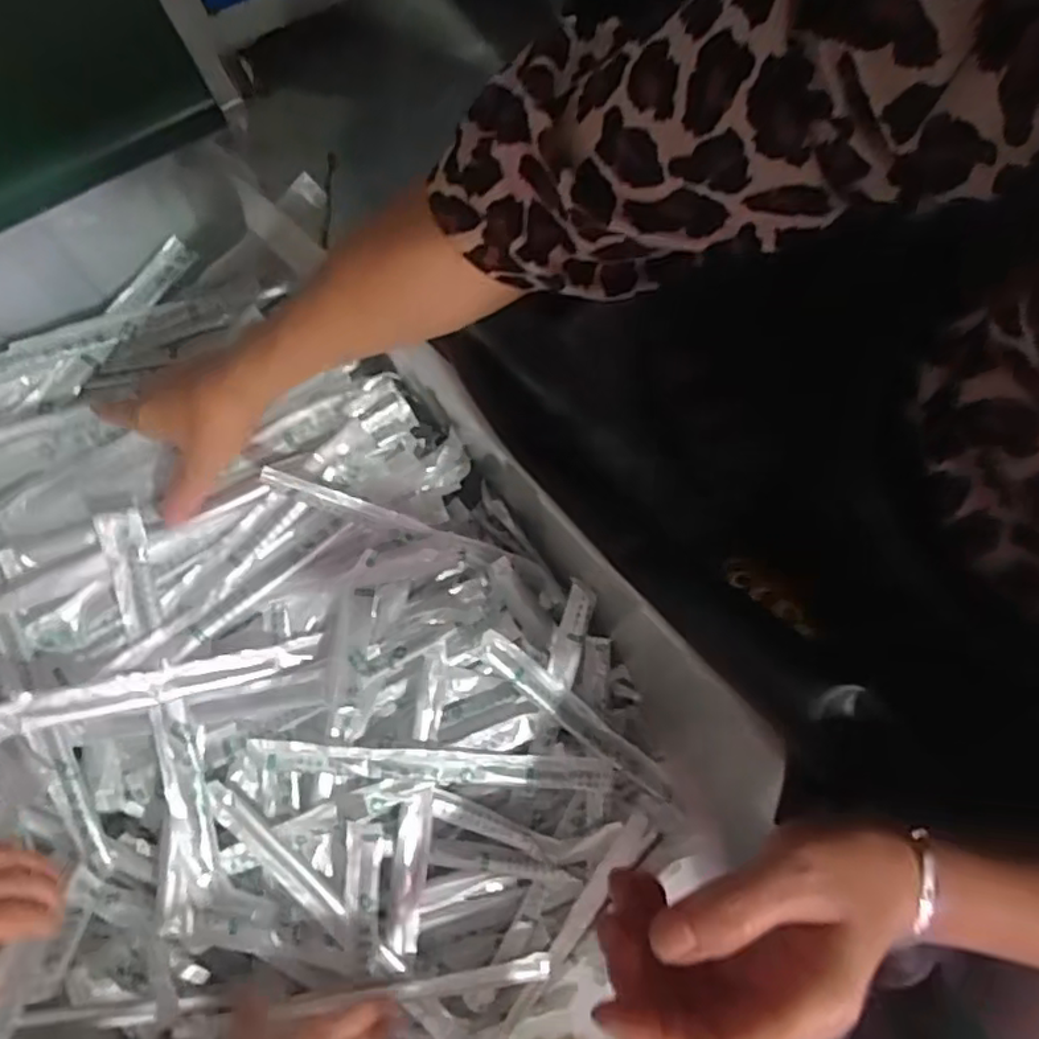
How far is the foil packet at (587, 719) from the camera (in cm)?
61.6
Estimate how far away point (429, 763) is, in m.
0.574
